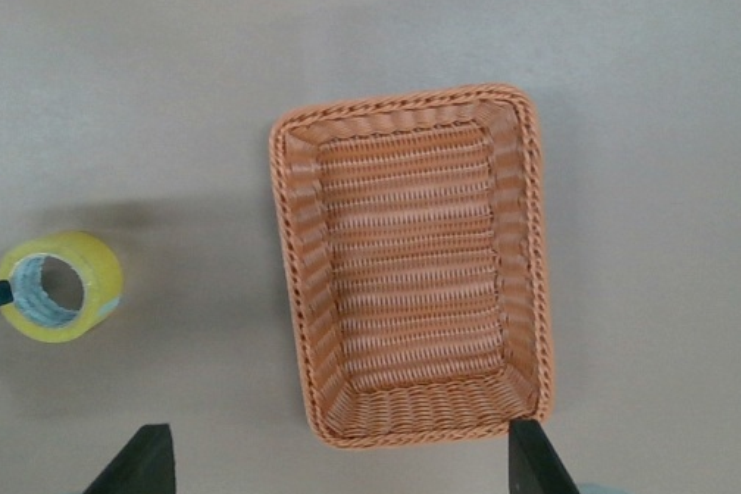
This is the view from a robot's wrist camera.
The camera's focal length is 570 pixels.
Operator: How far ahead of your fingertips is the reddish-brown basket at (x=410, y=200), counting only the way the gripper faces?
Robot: The reddish-brown basket at (x=410, y=200) is 17 in ahead.
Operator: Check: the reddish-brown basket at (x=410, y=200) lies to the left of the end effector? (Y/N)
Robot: N.
